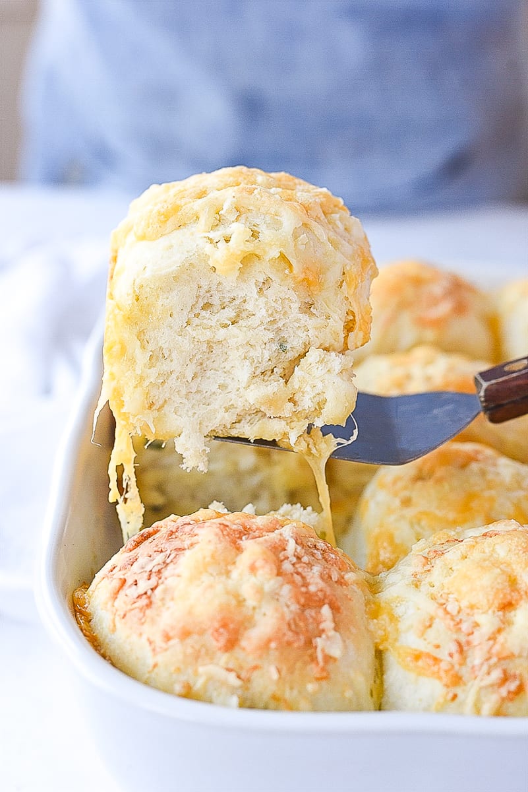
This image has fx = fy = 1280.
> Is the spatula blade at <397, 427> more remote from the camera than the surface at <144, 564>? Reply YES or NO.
YES
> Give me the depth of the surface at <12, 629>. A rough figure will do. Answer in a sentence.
The range from the camera to the surface at <12, 629> is 35 centimeters.
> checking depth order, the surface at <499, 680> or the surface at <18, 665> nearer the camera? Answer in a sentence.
Between the surface at <499, 680> and the surface at <18, 665>, the one that comes first in depth is the surface at <499, 680>.
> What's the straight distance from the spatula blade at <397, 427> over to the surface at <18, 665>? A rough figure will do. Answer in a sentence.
From the spatula blade at <397, 427> to the surface at <18, 665> it is 12 centimeters.
